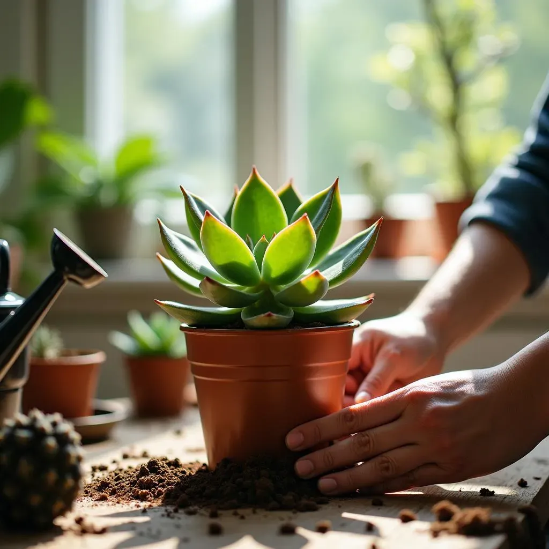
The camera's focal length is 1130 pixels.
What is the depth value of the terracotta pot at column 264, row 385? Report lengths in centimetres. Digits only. 87.9
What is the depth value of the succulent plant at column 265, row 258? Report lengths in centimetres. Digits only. 86.7
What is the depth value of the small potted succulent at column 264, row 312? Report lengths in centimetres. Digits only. 88.6
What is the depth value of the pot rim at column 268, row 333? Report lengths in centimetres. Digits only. 86.5
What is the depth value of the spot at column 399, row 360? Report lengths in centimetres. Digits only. 101.7
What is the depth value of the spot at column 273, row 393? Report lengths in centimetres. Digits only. 88.0
